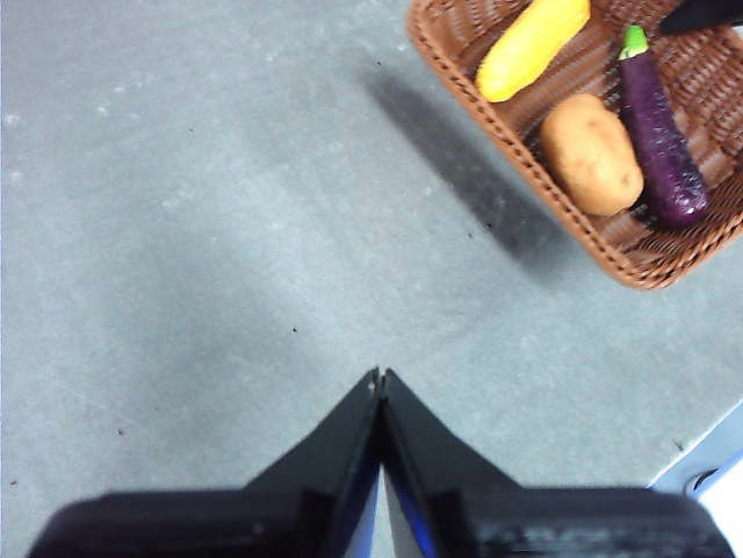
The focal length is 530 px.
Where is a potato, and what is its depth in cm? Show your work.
Location: (586, 144)
Endpoints: (564, 100), (619, 210)
Apparent size = sqrt((619 - 564)**2 + (210 - 100)**2) = 123 px
Physical size ~ 9.9 cm
Distance from the camera = focal length * physical size / apparent size = 530 * 9.9 / 123 = 42.7 cm
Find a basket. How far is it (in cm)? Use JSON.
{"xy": [453, 31], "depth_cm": 45.5}
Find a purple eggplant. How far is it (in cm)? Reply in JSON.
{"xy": [675, 194], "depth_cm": 41.5}
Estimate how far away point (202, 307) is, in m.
0.437
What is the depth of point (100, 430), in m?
0.382
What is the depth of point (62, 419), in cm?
38.3
